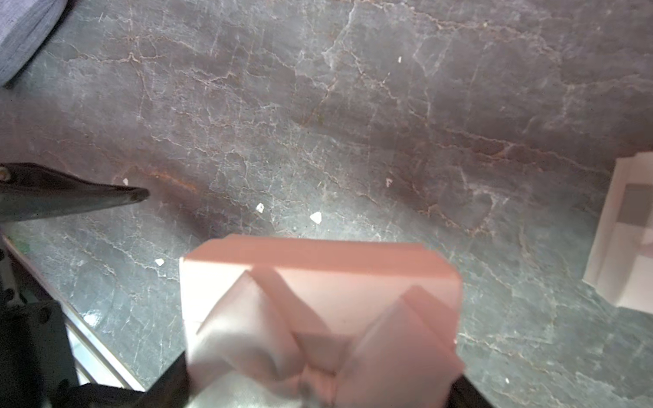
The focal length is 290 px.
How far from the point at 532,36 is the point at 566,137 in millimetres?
62

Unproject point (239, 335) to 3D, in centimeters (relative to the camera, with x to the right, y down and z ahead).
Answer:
(-2.2, 3.1, 7.2)

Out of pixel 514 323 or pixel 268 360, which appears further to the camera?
pixel 514 323

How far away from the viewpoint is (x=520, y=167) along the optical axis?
19.6 cm

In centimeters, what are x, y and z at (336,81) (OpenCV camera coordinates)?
(0.7, -8.5, 21.7)

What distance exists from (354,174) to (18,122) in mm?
372

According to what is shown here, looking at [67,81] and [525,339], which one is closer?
[525,339]

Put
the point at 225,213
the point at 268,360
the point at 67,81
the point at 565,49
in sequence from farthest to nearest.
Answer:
the point at 67,81 > the point at 225,213 > the point at 565,49 > the point at 268,360

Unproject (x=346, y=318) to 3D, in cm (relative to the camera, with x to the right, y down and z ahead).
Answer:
(0.5, 2.7, 7.6)

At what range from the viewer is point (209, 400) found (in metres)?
0.076

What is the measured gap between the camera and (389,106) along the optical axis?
0.691 feet

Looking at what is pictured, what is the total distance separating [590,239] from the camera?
192 millimetres

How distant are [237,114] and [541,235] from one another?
232 mm

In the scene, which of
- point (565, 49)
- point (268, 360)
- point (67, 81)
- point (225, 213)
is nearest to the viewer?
point (268, 360)

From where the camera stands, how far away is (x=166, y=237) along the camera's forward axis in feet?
0.858

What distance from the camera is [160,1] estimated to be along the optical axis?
24.5 cm

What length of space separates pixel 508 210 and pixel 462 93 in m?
0.077

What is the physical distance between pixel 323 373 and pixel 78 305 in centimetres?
34.7

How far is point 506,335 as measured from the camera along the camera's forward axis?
206mm

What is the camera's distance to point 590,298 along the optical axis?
0.194m

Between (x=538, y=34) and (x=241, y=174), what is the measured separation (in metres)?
0.221

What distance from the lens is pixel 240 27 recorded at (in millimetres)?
231

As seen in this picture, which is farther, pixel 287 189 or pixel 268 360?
pixel 287 189
